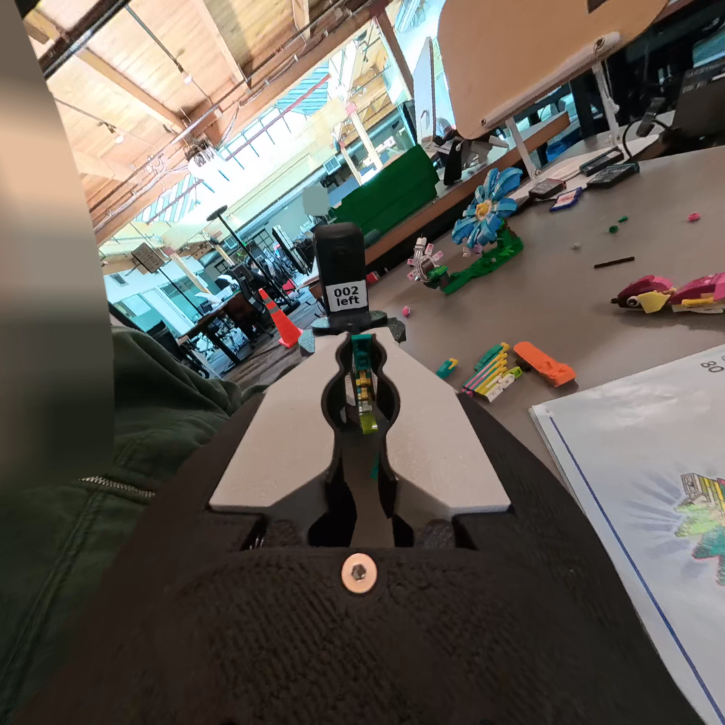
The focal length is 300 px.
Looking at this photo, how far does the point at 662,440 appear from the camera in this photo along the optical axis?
6.70 inches

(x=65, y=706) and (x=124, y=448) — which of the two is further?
(x=124, y=448)

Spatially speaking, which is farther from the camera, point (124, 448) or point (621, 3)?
point (621, 3)

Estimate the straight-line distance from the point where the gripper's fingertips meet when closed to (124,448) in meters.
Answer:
0.21

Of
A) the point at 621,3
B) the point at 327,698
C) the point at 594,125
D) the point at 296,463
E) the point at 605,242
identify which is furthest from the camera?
the point at 594,125

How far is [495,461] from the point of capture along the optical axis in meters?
0.07

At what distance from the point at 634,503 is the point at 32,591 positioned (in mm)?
308

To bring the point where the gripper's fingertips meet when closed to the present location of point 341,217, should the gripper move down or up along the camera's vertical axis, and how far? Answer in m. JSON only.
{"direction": "up", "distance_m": 0.366}

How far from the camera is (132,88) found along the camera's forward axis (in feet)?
12.12

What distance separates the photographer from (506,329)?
331 mm

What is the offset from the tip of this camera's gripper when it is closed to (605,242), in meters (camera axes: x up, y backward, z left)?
(0.124, -0.198, -0.281)

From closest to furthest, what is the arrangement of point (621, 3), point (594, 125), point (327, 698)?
point (327, 698)
point (621, 3)
point (594, 125)

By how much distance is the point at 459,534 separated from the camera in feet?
0.20

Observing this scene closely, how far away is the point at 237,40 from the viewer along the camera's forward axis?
4.29 m

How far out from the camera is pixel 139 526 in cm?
6.2

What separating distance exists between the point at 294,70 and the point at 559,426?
269.39 inches

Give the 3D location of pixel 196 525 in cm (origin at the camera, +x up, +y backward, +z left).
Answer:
(-3.3, -6.1, 3.3)

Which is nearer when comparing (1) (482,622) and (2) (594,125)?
(1) (482,622)

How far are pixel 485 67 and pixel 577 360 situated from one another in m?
0.63

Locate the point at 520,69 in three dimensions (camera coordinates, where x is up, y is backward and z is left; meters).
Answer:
(0.504, -0.524, -0.271)

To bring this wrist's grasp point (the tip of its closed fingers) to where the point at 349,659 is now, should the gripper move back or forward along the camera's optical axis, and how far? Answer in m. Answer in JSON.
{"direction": "back", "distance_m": 0.112}

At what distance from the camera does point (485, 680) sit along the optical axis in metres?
0.04

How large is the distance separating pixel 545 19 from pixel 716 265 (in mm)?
512

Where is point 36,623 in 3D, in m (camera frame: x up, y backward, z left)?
(-0.126, -0.146, 0.157)

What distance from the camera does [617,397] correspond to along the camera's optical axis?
20.3cm

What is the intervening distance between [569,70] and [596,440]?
1.946 feet

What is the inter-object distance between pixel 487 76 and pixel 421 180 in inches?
10.20
